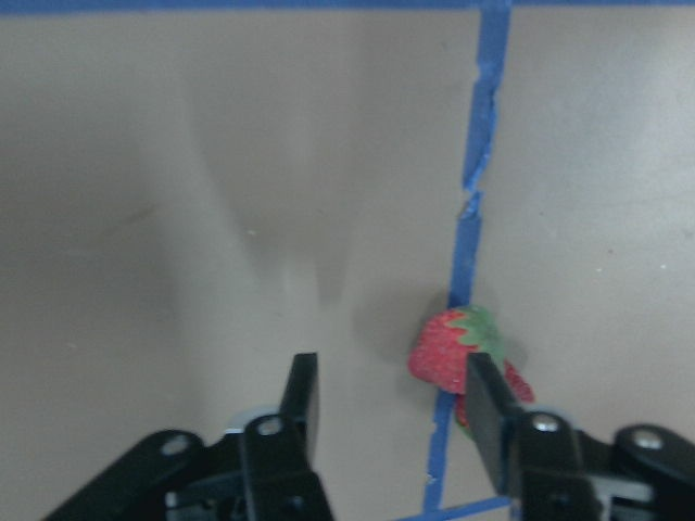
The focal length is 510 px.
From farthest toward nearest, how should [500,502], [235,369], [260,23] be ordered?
[500,502] → [235,369] → [260,23]

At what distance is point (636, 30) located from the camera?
0.168m

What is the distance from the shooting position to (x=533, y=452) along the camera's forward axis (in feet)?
0.319

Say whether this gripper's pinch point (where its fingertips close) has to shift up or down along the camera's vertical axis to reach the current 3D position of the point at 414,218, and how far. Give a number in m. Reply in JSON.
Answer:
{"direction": "up", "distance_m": 0.053}

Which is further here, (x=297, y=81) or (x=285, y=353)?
(x=285, y=353)

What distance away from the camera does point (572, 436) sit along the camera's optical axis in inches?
4.13

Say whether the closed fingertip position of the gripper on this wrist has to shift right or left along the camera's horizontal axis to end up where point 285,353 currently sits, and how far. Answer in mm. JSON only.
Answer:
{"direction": "left", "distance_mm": 38}

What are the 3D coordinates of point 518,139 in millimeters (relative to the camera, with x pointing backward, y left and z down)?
(-174, -56, -41)

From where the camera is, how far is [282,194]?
162mm

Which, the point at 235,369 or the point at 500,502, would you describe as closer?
the point at 235,369

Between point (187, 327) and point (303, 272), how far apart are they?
44 mm

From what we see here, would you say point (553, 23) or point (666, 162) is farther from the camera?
point (666, 162)

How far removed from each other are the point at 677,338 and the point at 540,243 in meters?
0.104

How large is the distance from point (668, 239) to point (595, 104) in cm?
7.6

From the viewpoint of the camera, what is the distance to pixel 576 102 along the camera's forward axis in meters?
0.174

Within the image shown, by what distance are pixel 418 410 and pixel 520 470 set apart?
0.134 metres

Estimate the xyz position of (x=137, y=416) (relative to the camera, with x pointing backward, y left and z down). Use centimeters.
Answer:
(-18.4, 8.0, 5.7)

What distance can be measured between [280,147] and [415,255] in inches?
2.46

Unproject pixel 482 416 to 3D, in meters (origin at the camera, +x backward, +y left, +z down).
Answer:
(-0.134, -0.033, 0.042)

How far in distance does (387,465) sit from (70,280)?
0.501 feet

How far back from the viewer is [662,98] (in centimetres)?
18.2

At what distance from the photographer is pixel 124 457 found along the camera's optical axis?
10.1 cm

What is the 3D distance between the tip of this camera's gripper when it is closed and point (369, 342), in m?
0.038

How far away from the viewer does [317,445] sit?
21.3cm

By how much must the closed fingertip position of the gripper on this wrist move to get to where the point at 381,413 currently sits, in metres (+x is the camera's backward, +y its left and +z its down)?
(-0.055, 0.001, 0.026)

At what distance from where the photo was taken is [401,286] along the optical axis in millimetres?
188

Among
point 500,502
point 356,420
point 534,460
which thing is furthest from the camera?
point 500,502
